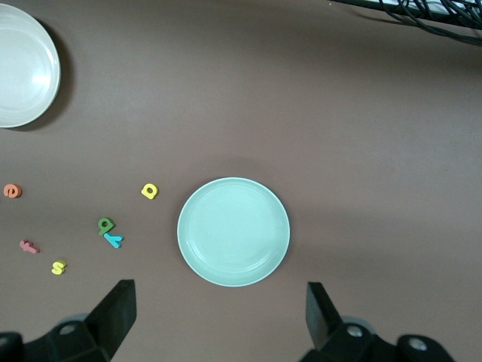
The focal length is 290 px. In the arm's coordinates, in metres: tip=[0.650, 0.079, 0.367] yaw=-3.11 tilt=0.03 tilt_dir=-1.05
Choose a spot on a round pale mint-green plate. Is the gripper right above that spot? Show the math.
Round pale mint-green plate: pixel (233, 225)
Where the gripper would land: (238, 197)
Error right in the image ≈ -0.009 m
Error up in the image ≈ -0.053 m
Image right, in the arm's axes = (cos(yaw), sin(yaw)) = (cos(-3.11), sin(-3.11)) = (-1.000, -0.032)
Image up, in the arm's axes = (-sin(yaw), cos(yaw)) = (0.032, -1.000)
Move = error right * image right + error up * image up = -0.009 * (-1.000, -0.032) + (-0.053) * (0.032, -1.000) = (0.007, 0.053) m
Goal = tip + move = (0.650, 0.079) + (0.007, 0.053) = (0.657, 0.132) m
Length of the move = sqrt(0.007^2 + 0.053^2) = 0.053 m
Lined up (within 0.02 m)? 0.053 >= 0.02, so no
